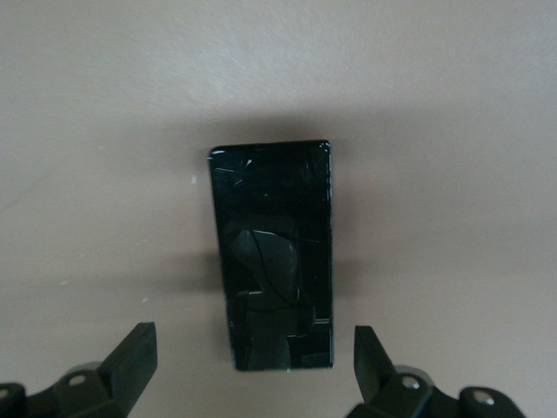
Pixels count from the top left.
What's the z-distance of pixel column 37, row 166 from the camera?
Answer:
0.198 metres
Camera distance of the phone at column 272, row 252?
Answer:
0.196 metres
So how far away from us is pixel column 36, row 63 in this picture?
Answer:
0.182 metres
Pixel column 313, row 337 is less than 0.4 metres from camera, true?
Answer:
Yes
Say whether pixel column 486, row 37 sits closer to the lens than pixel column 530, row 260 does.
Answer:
Yes
